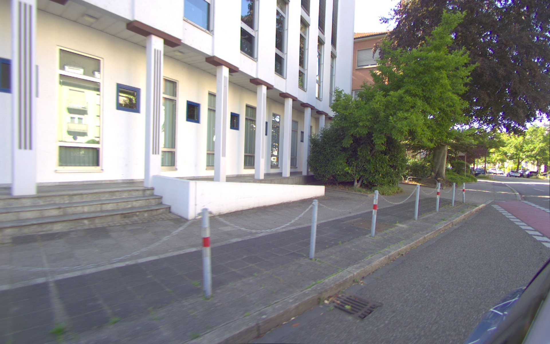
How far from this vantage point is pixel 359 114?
1093 cm

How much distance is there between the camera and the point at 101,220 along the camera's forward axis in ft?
17.1

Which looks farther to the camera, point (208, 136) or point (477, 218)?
point (208, 136)

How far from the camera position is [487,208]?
35.5 feet

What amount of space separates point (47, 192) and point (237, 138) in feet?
23.3

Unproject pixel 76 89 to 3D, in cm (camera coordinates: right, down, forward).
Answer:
(-466, -181, 679)

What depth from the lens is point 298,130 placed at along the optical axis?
56.3 ft

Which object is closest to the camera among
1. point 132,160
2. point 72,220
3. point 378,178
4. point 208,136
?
point 72,220

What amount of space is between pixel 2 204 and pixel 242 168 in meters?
8.20

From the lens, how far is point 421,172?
753 inches

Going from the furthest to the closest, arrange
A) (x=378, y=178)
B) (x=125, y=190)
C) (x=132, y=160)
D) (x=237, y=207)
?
(x=378, y=178) → (x=132, y=160) → (x=237, y=207) → (x=125, y=190)

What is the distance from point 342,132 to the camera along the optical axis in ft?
44.1

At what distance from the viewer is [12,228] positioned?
4.29m

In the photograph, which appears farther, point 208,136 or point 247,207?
point 208,136

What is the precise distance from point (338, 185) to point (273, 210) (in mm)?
6970

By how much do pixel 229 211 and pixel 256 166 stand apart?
13.9 feet

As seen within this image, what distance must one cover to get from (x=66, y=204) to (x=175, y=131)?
4233 millimetres

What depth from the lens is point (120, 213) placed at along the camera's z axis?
5462mm

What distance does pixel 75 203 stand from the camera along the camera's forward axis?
5268mm

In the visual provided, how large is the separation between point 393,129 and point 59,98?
1018cm

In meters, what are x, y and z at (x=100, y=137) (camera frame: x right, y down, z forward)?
(-4.26, -0.76, 7.09)

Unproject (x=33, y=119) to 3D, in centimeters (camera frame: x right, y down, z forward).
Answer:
(-507, -100, 607)

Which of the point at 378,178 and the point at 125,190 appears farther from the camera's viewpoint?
the point at 378,178
